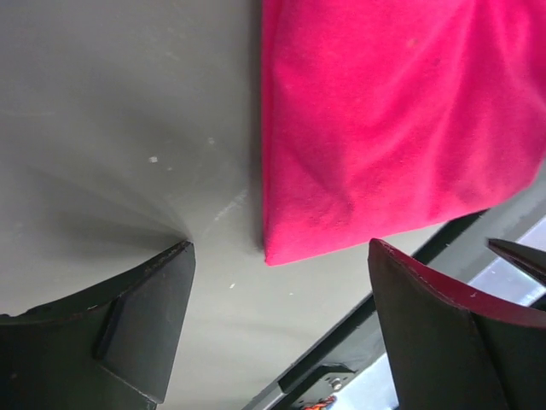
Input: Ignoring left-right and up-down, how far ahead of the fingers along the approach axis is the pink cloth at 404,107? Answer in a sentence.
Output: The fingertips would draw level with the pink cloth at 404,107 after a forward move of 2.9 centimeters.
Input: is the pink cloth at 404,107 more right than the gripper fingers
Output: yes
